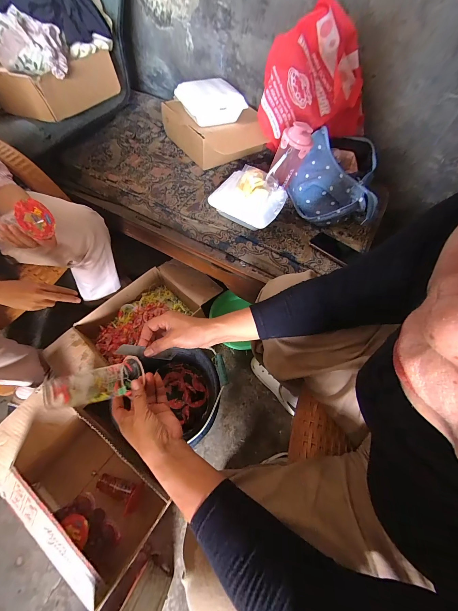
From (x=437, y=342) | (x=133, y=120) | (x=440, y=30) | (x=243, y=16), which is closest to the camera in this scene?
(x=437, y=342)

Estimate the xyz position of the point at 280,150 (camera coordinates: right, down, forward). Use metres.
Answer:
(0.136, -0.405, 0.640)

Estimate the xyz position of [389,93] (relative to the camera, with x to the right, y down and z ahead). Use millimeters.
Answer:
(446, -588, 680)

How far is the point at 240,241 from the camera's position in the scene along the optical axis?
680 millimetres

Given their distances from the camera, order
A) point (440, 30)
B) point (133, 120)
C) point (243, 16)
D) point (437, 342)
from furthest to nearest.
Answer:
point (133, 120) → point (243, 16) → point (440, 30) → point (437, 342)

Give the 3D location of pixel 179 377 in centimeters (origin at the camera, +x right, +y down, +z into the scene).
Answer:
(-15.4, 22.6, 76.6)

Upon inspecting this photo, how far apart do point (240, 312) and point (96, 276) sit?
50.8 centimetres

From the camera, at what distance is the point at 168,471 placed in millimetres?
318

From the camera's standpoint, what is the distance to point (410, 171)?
2.558ft

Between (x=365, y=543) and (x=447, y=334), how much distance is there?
0.38m

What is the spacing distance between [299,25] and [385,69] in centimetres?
24.9

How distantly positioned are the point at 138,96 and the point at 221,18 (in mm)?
406

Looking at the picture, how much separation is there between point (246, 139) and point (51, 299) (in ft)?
2.33

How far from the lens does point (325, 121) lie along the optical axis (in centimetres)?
71.9

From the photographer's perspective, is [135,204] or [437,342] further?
[135,204]

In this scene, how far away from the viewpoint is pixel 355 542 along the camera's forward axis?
12.08 inches

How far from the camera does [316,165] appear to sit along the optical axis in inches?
26.26

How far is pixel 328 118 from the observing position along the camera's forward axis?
2.350 ft

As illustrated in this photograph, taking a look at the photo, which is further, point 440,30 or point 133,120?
point 133,120

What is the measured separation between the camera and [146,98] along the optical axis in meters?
0.96

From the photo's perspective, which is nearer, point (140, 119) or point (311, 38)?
point (311, 38)

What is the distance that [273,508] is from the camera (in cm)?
33.9

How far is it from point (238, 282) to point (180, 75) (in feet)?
2.77
